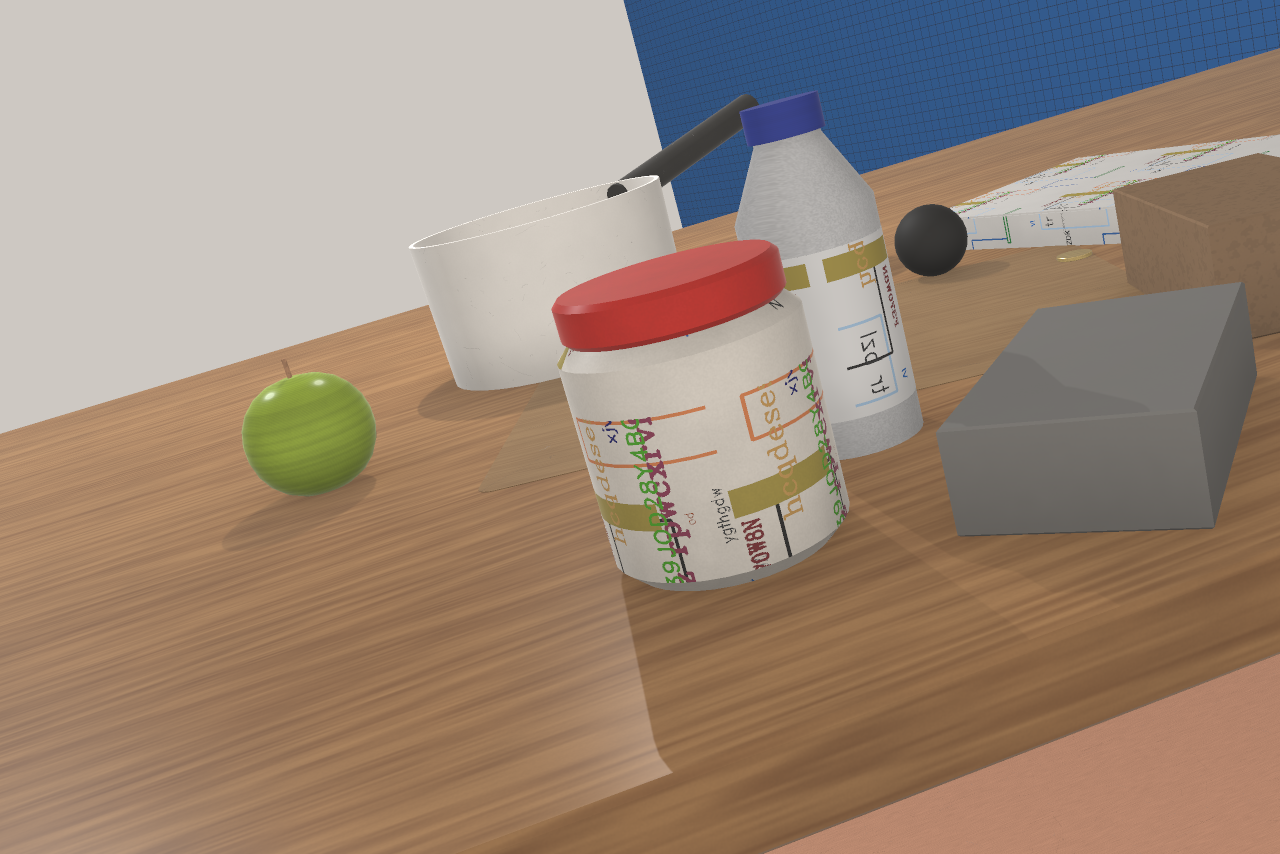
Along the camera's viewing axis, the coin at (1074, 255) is twenty-seven inches out.
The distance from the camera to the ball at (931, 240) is twenty-eight inches.
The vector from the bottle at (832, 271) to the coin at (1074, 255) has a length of twelve inches.
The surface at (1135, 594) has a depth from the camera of twelve inches.
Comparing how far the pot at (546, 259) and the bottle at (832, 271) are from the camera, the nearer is the bottle.
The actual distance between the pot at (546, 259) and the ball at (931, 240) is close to nine inches.
